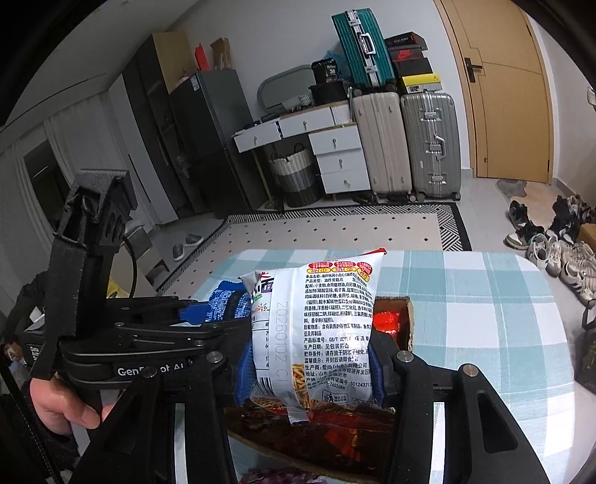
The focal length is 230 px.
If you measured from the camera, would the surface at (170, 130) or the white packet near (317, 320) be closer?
The white packet near (317, 320), by the look of it.
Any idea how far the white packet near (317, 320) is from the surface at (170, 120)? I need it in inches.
About 115.0 in, straight-line.
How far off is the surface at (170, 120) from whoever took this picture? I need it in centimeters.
Approximately 193.7 cm.
